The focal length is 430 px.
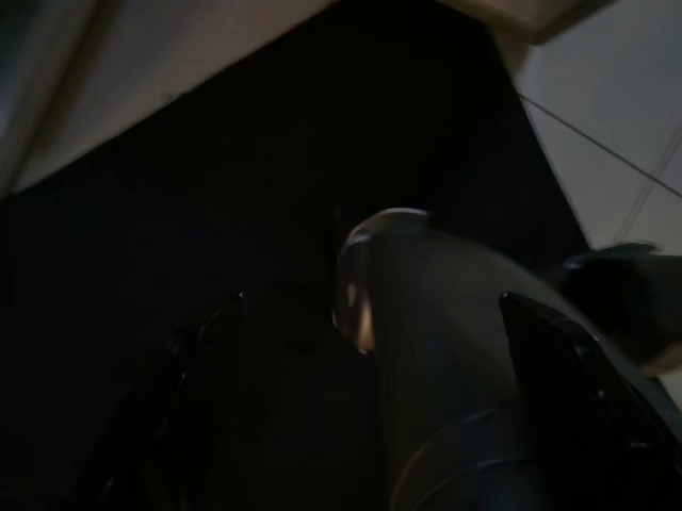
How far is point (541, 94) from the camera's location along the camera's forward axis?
0.618 meters

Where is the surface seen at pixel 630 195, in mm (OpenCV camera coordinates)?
(456, -99, 664)

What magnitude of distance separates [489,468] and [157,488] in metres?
0.065

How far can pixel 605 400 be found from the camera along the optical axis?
0.242 feet

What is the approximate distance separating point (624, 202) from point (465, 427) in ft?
2.335

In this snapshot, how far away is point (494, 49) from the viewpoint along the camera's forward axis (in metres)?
0.597

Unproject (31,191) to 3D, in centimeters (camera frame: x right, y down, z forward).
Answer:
(-39.5, -8.6, 54.4)

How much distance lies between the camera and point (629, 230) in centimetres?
67.2

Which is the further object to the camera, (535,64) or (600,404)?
(535,64)

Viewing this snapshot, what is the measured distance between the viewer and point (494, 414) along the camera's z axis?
10.3cm

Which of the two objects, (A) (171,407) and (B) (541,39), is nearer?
(A) (171,407)

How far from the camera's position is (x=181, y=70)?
55.0 cm

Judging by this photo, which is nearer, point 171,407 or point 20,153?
point 171,407

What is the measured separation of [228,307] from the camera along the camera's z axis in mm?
107

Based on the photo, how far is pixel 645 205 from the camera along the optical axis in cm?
67.0

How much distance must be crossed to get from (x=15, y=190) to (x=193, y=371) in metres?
0.604

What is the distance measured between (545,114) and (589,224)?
0.184 metres

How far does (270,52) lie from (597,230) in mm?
554

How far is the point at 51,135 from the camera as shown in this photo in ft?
1.749

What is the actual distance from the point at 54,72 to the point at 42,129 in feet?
0.237

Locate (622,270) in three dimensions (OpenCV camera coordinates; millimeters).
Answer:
(239, 11, 357)
